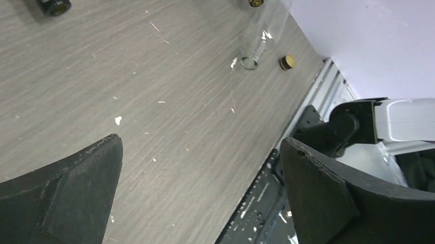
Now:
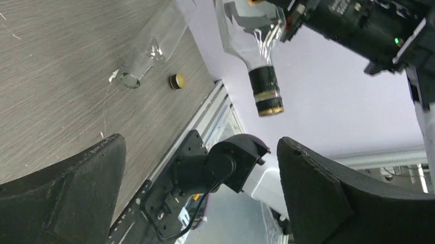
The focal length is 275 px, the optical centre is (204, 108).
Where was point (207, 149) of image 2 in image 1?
[326, 121]
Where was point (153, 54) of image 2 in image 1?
[264, 38]
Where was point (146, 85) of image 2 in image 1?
[261, 68]
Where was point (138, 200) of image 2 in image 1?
[269, 165]
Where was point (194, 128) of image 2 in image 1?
[310, 103]
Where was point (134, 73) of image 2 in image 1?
[251, 56]
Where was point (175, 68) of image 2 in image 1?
[283, 51]
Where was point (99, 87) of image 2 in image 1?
[225, 72]
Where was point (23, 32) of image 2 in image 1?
[169, 37]
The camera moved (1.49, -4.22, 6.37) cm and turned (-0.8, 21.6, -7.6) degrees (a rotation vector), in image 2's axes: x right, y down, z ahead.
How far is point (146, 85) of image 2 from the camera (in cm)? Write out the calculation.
Same point in image 1: (261, 68)
Lens distortion: small
Corrected for the turn = (261, 68) rotated by (0.8, -21.6, 7.6) degrees = (161, 65)
Disparity in y = 65 - 85 = -20 px
Pixels from centre = 65 - 108 = -43 px
Depth = (focal length * move down - pixels from centre * move ahead) / disparity = (275 * (-4.22) - (-43) * 6.37) / (-20) = (-1160.5 - (-273.91)) / (-20) = -886.59 / (-20) = 44.3 cm
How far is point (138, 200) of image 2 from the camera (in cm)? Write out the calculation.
Same point in image 1: (269, 165)
Lens distortion: small
Corrected for the turn = (269, 165) rotated by (0.8, -21.6, 7.6) degrees = (156, 161)
Disparity in y = 161 - 200 = -39 px
Pixels from centre = 161 - 108 = 53 px
Depth = (focal length * move down - pixels from centre * move ahead) / disparity = (275 * (-4.22) - 53 * 6.37) / (-39) = (-1160.5 - 337.61) / (-39) = -1498.11 / (-39) = 38.4 cm
